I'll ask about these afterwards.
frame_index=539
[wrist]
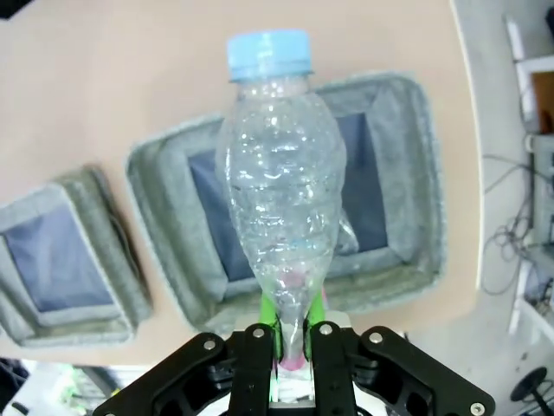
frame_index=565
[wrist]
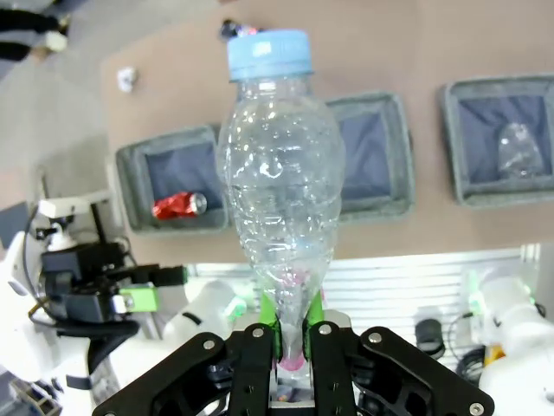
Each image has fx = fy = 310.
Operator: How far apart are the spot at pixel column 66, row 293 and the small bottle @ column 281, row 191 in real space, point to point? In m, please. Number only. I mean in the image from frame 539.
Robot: 0.470
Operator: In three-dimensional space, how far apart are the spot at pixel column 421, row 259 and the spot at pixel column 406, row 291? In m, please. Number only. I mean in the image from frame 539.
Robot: 0.050
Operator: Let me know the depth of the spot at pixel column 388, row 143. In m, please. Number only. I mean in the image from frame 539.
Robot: 0.327
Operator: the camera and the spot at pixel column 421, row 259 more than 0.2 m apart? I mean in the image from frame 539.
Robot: Yep.
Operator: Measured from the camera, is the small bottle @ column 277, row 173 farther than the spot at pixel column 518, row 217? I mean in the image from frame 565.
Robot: Nope.
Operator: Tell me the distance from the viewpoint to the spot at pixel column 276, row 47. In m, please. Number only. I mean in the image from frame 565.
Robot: 0.093
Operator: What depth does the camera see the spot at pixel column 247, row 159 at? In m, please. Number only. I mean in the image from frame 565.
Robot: 0.102
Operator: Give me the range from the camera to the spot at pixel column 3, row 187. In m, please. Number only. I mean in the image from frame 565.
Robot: 1.315
